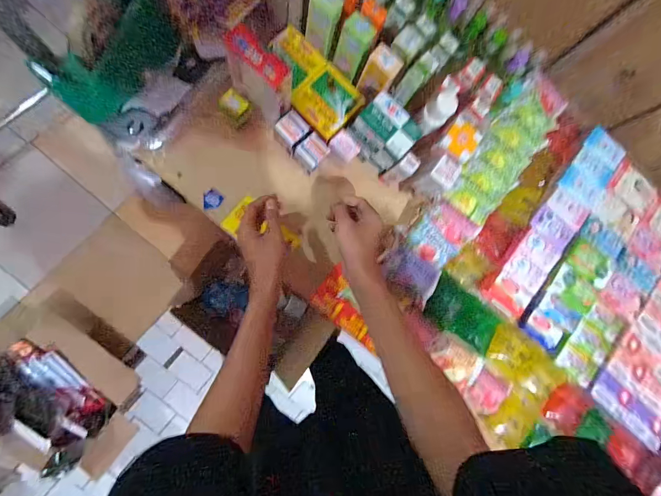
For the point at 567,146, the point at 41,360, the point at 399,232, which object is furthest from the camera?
the point at 41,360

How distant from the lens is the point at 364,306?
1.372 feet

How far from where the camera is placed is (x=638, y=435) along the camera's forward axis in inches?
23.30

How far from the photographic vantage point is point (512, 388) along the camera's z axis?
57.4cm

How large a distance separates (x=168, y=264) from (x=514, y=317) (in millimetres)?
1200

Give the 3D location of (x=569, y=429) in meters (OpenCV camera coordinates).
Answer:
(0.438, 0.333, 0.593)

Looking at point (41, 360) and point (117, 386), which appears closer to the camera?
point (41, 360)

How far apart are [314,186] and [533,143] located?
402 millimetres

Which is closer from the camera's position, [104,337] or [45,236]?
[104,337]

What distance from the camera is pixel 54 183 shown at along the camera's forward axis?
1.34 m

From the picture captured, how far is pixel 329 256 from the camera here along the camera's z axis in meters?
0.56

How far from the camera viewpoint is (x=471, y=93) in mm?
533

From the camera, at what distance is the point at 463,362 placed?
21.80 inches

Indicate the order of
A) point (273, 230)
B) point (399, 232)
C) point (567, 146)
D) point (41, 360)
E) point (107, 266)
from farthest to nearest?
point (107, 266)
point (41, 360)
point (567, 146)
point (399, 232)
point (273, 230)

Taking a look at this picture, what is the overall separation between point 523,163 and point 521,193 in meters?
0.05

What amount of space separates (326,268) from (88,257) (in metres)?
1.15

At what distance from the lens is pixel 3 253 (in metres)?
1.26

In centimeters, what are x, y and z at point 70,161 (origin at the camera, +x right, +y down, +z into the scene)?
(-110.1, -36.9, 137.4)

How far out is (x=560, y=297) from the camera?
0.59m

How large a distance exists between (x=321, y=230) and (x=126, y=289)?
1.06m

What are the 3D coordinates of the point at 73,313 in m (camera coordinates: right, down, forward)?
(-0.905, 0.230, 1.142)

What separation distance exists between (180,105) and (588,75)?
2.568ft
